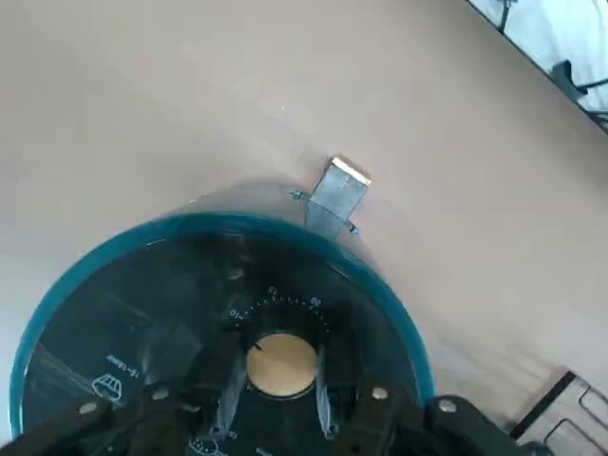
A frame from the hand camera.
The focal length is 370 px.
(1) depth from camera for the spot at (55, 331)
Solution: ~171 mm.
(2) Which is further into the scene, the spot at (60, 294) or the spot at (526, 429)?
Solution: The spot at (526, 429).
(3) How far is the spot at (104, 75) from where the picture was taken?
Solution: ~401 mm.
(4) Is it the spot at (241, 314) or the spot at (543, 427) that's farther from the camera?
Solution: The spot at (543, 427).
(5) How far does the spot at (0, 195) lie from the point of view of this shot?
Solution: ~420 mm.
